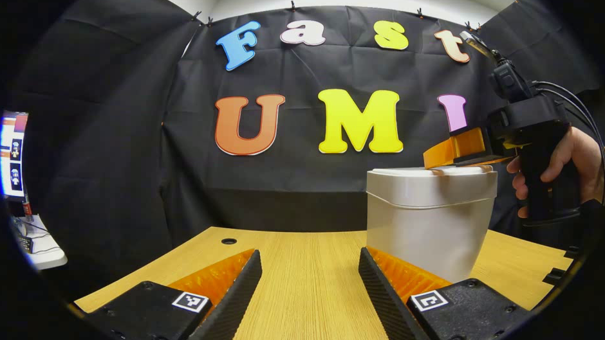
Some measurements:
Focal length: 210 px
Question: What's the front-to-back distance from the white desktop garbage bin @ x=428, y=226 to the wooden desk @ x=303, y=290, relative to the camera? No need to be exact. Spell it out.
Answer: Fourteen centimetres

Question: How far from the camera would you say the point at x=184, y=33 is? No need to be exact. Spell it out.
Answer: Seventy-two centimetres

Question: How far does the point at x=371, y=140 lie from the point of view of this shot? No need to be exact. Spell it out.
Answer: Seventy-six centimetres

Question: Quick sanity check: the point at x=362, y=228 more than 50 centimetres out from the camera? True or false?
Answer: True

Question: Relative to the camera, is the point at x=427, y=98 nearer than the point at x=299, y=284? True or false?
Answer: False

